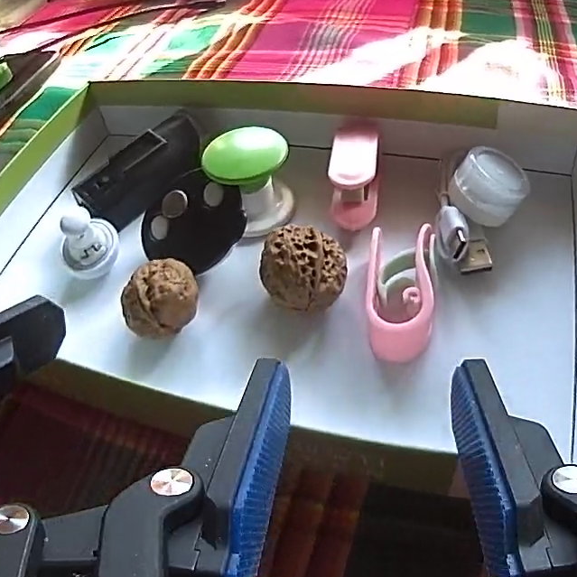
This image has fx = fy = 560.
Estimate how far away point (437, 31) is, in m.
0.331
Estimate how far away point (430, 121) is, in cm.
22.7
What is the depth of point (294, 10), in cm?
36.7
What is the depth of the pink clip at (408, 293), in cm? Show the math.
Actual span ≈ 2.1 cm
Endpoints: (366, 293), (433, 293)
Span in pixels = 433 − 366 = 67 px
Depth = focal length × actual span ÷ span in pixels = 560 × 2.1 ÷ 67 = 17.6 cm
